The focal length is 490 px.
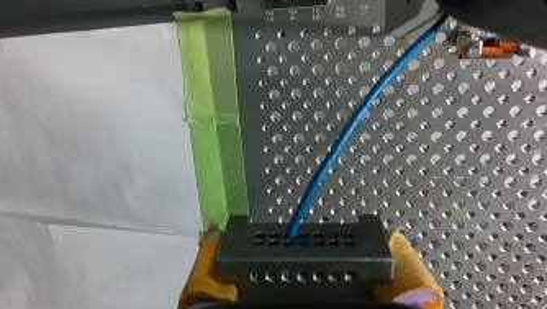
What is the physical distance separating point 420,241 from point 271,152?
15.9cm

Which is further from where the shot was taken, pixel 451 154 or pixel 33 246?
pixel 33 246

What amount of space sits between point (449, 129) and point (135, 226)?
1.065 ft

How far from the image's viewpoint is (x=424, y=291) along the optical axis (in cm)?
11.1

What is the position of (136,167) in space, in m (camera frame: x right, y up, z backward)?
(-0.135, -0.013, -0.496)

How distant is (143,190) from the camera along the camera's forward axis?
501 mm

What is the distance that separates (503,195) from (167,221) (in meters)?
0.319

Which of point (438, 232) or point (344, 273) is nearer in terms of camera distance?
point (344, 273)

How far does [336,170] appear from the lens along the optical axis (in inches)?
17.51

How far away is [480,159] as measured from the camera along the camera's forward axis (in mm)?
411

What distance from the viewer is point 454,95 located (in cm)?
40.4

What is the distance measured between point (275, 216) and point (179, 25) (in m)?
0.194

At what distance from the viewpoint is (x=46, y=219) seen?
1.803 feet

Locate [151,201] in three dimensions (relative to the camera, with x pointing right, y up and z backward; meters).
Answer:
(-0.123, -0.048, -0.502)

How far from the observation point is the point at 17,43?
49.3 centimetres

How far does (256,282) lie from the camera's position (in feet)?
0.384

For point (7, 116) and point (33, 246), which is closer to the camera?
point (7, 116)

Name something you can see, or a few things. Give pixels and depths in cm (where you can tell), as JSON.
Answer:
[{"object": "blue cable", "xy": [339, 149]}, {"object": "grey connector block", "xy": [307, 270], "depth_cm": 11.5}]
